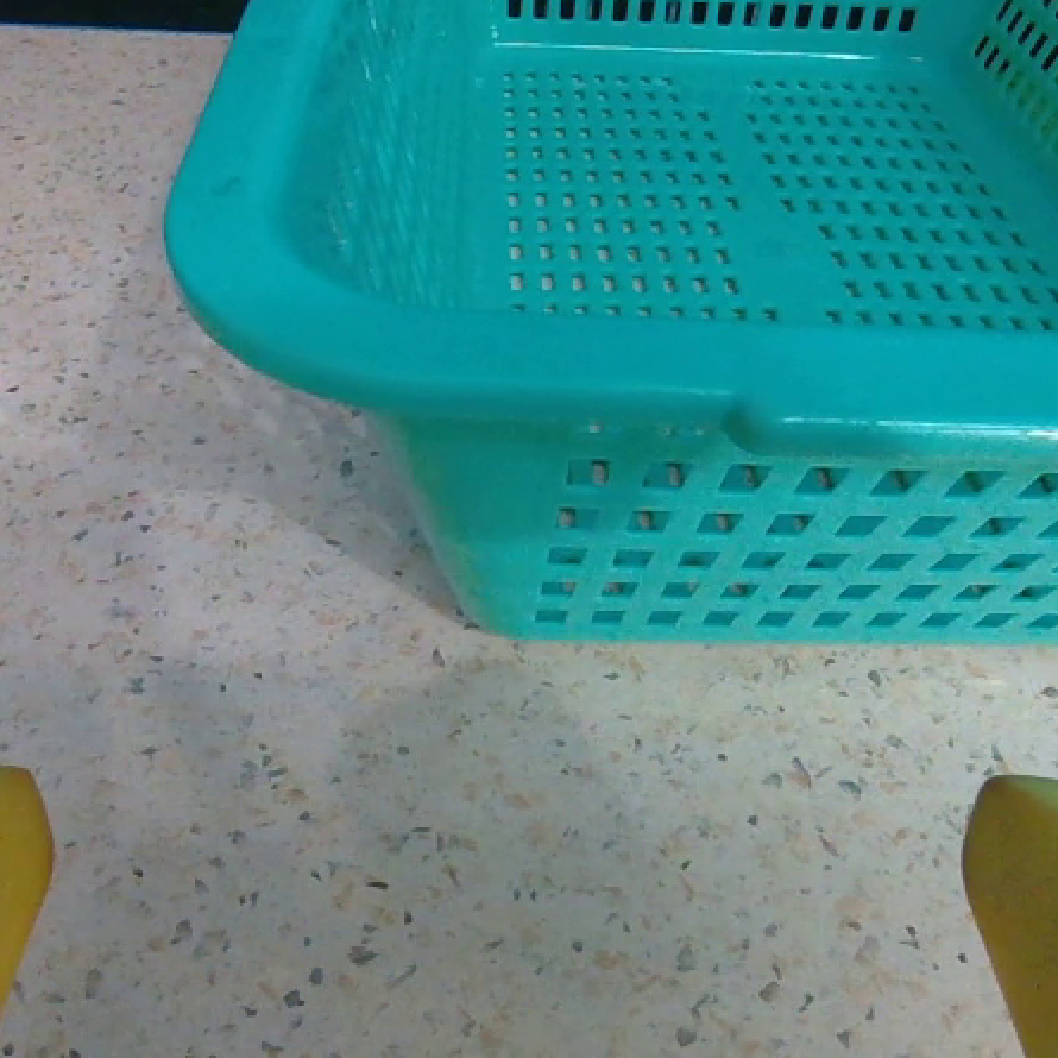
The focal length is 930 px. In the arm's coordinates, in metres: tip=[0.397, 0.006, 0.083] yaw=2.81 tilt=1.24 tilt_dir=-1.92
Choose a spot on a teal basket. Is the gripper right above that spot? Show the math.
Teal basket: pixel (514, 355)
Spot straight below the gripper: (479, 1019)
Error right in the picture ~ -0.001 m
Error up in the picture ~ 0.033 m
Picture right, in the arm's axes = (cos(yaw), sin(yaw)) = (cos(2.81), sin(2.81)) = (-0.946, 0.326)
Picture up, in the arm's axes = (-sin(yaw), cos(yaw)) = (-0.326, -0.946)
Move = error right * picture right + error up * picture up = -0.001 * (-0.946, 0.326) + 0.033 * (-0.326, -0.946) = (-0.010, -0.032) m
Target = tip + move = (0.397, 0.006) + (-0.010, -0.032) = (0.387, -0.026) m
Length of the move = sqrt((-0.010)**2 + (-0.032)**2) = 0.034 m
Lined up (within 0.02 m)? 0.034 >= 0.02, so no
